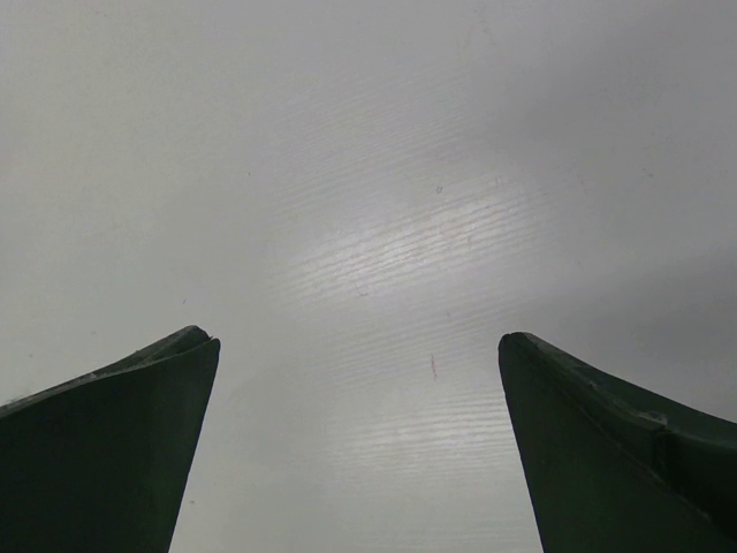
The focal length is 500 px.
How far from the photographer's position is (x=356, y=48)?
1.092ft

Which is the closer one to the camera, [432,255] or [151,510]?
[151,510]

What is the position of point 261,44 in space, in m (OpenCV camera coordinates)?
(-0.078, -0.170, 0.360)

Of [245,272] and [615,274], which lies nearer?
[615,274]

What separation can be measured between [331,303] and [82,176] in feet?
0.867

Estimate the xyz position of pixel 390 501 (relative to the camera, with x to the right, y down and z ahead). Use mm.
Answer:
(16, 156, 344)

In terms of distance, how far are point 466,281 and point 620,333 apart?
92 mm

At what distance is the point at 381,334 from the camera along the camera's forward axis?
0.339m

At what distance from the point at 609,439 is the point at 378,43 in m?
0.306

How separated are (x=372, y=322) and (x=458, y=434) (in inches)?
3.65

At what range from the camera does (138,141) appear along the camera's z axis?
408 millimetres

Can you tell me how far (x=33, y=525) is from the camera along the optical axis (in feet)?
0.219

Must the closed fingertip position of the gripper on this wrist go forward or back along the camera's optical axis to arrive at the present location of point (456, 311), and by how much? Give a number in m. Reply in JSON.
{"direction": "forward", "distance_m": 0.169}

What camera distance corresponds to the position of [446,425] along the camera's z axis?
32.6cm

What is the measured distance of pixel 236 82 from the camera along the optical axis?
1.213 feet

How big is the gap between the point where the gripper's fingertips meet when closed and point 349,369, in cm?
20.5

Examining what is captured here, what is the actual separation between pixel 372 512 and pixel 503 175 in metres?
0.245

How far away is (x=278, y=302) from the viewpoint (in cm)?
36.7

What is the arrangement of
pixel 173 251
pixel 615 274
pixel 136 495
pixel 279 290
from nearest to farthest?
pixel 136 495, pixel 615 274, pixel 279 290, pixel 173 251

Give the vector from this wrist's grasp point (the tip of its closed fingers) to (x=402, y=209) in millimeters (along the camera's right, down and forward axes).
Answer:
(26, -62, 178)

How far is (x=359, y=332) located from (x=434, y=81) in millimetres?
172

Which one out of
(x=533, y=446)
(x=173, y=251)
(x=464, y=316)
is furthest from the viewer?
(x=173, y=251)

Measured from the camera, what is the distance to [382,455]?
34.4cm

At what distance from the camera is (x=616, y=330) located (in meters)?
0.285

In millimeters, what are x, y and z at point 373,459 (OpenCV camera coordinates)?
(4, 127, 346)

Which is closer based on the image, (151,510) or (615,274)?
(151,510)

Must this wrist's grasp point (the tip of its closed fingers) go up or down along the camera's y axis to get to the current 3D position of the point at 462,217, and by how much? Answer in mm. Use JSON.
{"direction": "up", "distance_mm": 55}
